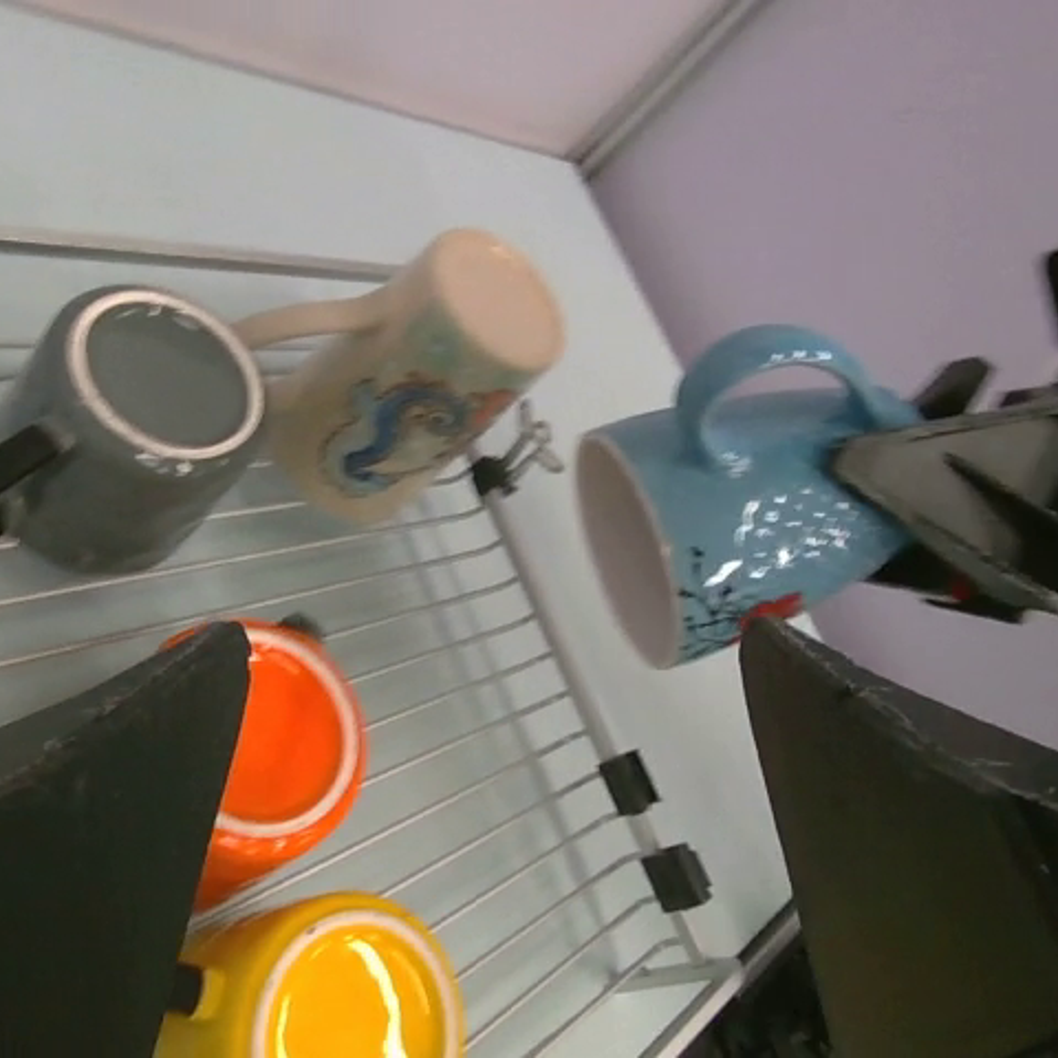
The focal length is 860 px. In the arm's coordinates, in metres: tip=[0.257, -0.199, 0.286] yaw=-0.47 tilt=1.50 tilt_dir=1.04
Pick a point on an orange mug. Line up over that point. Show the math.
Orange mug: pixel (300, 750)
Where the gripper would land: (57, 903)
Gap right in the image ≈ 0.037 m
Gap up in the image ≈ 0.033 m
Image right, in the arm's axes = (cos(yaw), sin(yaw)) = (cos(-0.47), sin(-0.47)) = (0.892, -0.453)
Image up, in the arm's axes = (-sin(yaw), cos(yaw)) = (0.453, 0.892)
Move = gap right * image right + gap up * image up = 0.037 * (0.892, -0.453) + 0.033 * (0.453, 0.892) = (0.048, 0.013) m
Goal = tip + move = (0.257, -0.199) + (0.048, 0.013) = (0.305, -0.186) m
Distance to move = sqrt(0.048^2 + 0.013^2) = 0.050 m
Already lined up (within 0.02 m)? 0.050 >= 0.02, so no
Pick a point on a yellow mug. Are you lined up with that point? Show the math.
Yellow mug: pixel (340, 975)
Where the gripper would land: (57, 903)
Gap right in the image ≈ 0.059 m
Gap up in the image ≈ -0.033 m
Image right, in the arm's axes = (cos(yaw), sin(yaw)) = (cos(-0.47), sin(-0.47)) = (0.892, -0.453)
Image up, in the arm's axes = (-sin(yaw), cos(yaw)) = (0.453, 0.892)
Move = gap right * image right + gap up * image up = 0.059 * (0.892, -0.453) + (-0.033) * (0.453, 0.892) = (0.038, -0.056) m
Goal = tip + move = (0.257, -0.199) + (0.038, -0.056) = (0.295, -0.255) m
Distance to move = sqrt(0.038^2 + (-0.056)^2) = 0.068 m
Lined up (within 0.02 m)? 0.068 >= 0.02, so no
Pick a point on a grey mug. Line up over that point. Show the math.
Grey mug: pixel (124, 430)
Where the gripper would land: (57, 903)
Gap right in the image ≈ -0.045 m (measured in the arm's xy plane; from this camera angle, the point appears right of the landing spot)
Gap up in the image ≈ 0.124 m
Image right, in the arm's axes = (cos(yaw), sin(yaw)) = (cos(-0.47), sin(-0.47)) = (0.892, -0.453)
Image up, in the arm's axes = (-sin(yaw), cos(yaw)) = (0.453, 0.892)
Move = gap right * image right + gap up * image up = -0.045 * (0.892, -0.453) + 0.124 * (0.453, 0.892) = (0.016, 0.131) m
Goal = tip + move = (0.257, -0.199) + (0.016, 0.131) = (0.273, -0.068) m
Distance to move = sqrt(0.016^2 + 0.131^2) = 0.132 m
Already lined up (within 0.02 m)? 0.132 >= 0.02, so no
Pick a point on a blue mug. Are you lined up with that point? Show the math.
Blue mug: pixel (721, 523)
Where the gripper would land: (57, 903)
Gap right in the image ≈ 0.094 m
Gap up in the image ≈ 0.071 m
Image right, in the arm's axes = (cos(yaw), sin(yaw)) = (cos(-0.47), sin(-0.47)) = (0.892, -0.453)
Image up, in the arm's axes = (-sin(yaw), cos(yaw)) = (0.453, 0.892)
Move = gap right * image right + gap up * image up = 0.094 * (0.892, -0.453) + 0.071 * (0.453, 0.892) = (0.116, 0.021) m
Goal = tip + move = (0.257, -0.199) + (0.116, 0.021) = (0.373, -0.178) m
Distance to move = sqrt(0.116^2 + 0.021^2) = 0.118 m
Lined up (within 0.02 m)? 0.118 >= 0.02, so no
